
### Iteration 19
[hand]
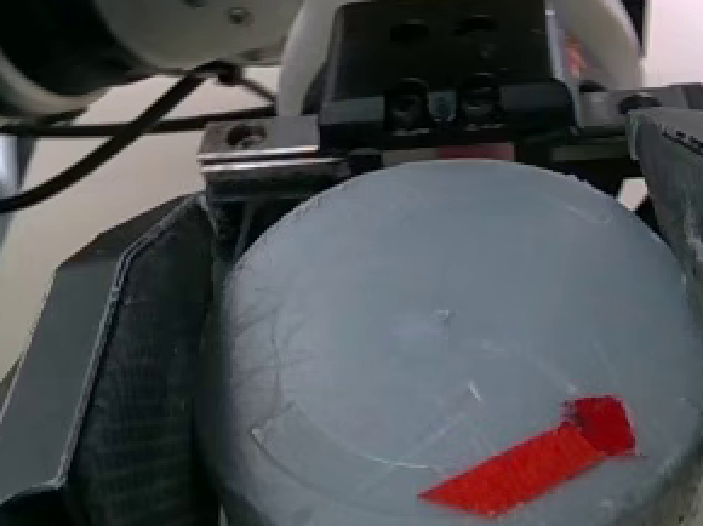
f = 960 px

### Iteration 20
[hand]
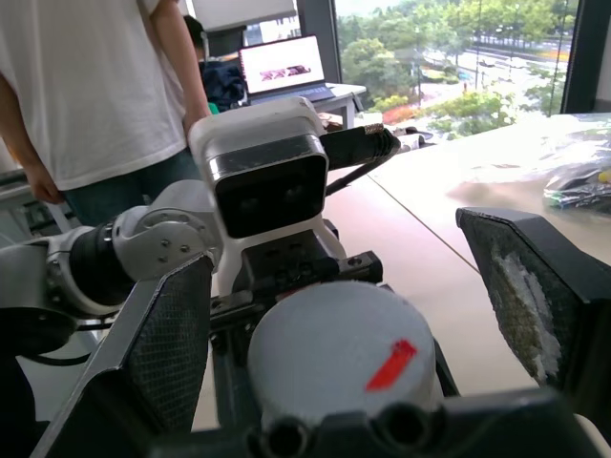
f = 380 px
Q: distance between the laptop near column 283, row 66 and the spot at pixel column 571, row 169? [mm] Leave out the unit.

1016

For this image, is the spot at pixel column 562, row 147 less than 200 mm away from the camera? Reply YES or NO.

NO

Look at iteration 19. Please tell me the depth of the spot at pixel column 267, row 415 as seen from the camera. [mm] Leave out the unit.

83

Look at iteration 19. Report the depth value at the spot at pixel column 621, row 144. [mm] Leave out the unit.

122

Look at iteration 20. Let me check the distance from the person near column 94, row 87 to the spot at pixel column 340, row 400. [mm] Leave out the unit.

1019

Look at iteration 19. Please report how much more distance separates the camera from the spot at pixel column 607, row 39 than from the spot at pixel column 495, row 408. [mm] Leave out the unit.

76

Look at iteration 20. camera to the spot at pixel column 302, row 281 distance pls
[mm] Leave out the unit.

136

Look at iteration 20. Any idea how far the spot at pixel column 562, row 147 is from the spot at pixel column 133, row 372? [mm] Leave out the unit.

643

